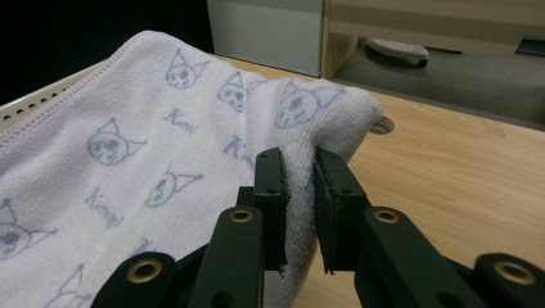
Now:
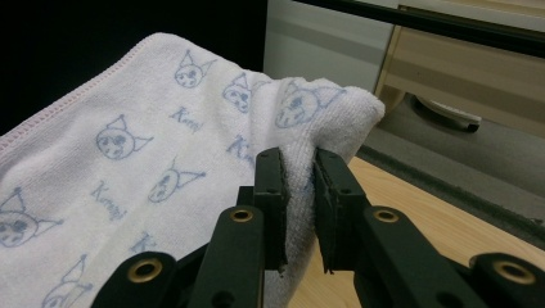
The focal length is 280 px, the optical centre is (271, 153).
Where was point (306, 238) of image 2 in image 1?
on the gripper
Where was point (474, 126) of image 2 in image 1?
[423, 61]
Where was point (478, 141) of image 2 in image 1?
[428, 74]
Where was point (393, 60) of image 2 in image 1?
[332, 6]
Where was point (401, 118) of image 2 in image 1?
[356, 66]
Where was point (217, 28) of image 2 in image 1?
[155, 1]
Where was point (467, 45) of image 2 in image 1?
out of view
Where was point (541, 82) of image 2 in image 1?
[462, 0]
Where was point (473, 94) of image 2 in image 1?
[408, 24]
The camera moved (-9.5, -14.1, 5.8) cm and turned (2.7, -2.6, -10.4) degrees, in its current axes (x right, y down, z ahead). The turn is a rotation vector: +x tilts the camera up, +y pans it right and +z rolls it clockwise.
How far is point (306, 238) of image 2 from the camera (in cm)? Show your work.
Same point in image 1: it moves with the camera, so can't triangulate
Estimated depth ≈ 9.1 cm
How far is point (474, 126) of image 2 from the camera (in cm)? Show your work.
Same point in image 1: (423, 61)
Lens distortion: small
With the camera's turn undone = (423, 61) rotated by (-2.7, 2.6, 10.4) degrees = (451, 103)
Disparity in x = 451 − 474 = -23 px
Pixels from centre = 451 − 271 = 180 px
Depth = (focal length × move right − pixels from centre × move ahead) / disparity = (280 × (-9.5) − 180 × 5.8) / (-23) = (-2660 − 1044) / (-23) = -3704 / (-23) = 161.0 cm
